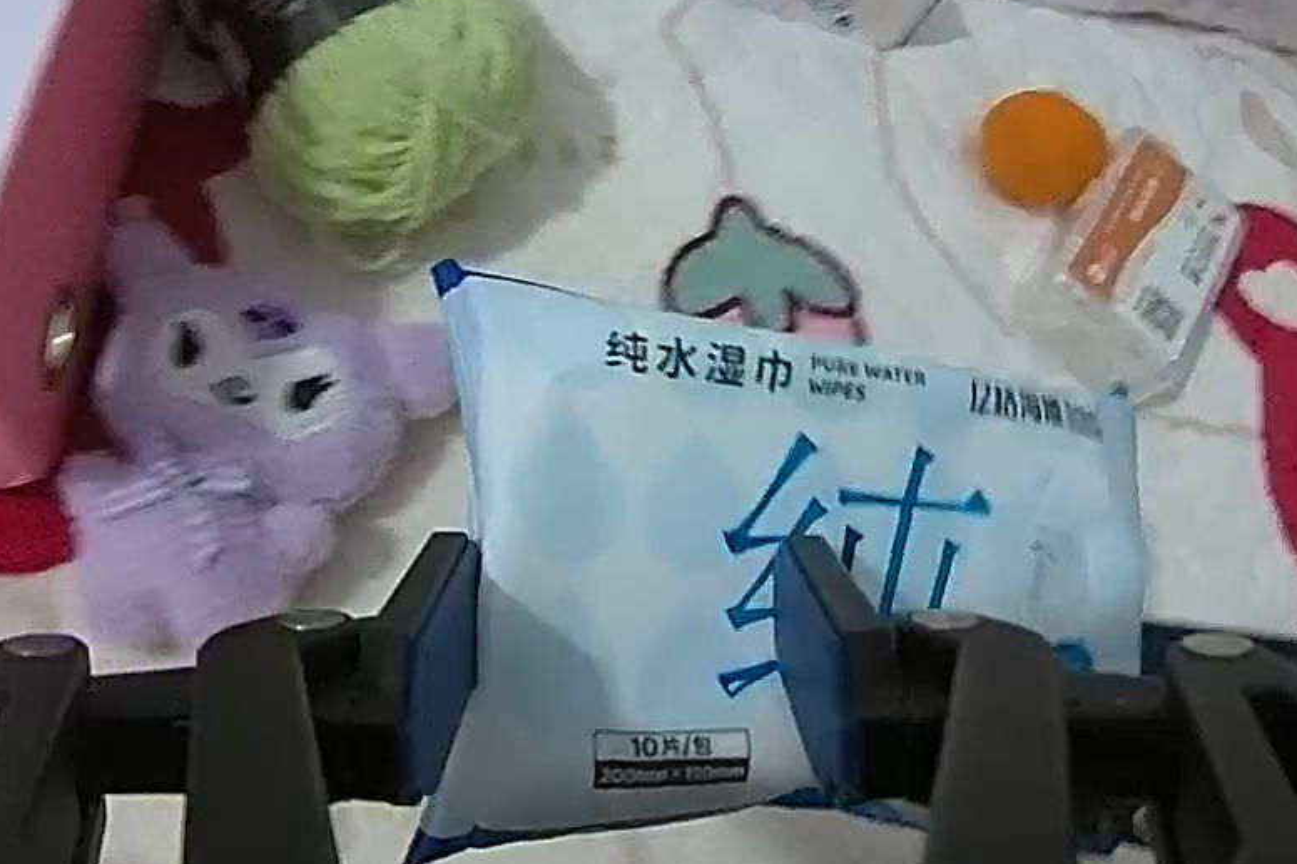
Between the green yarn ball at pixel (375, 62) and the orange ball at pixel (1043, 146), which is wider in real life?
green yarn ball
where is the orange ball at pixel (1043, 146) relative to the green yarn ball at pixel (375, 62) in camera left/right, up/down, forward/back terms? [millimeters] Roughly is fine.
right by 206, then down by 11, then forward by 97
Is the purple plush toy sitting left or right of the orange label in the photo?
left
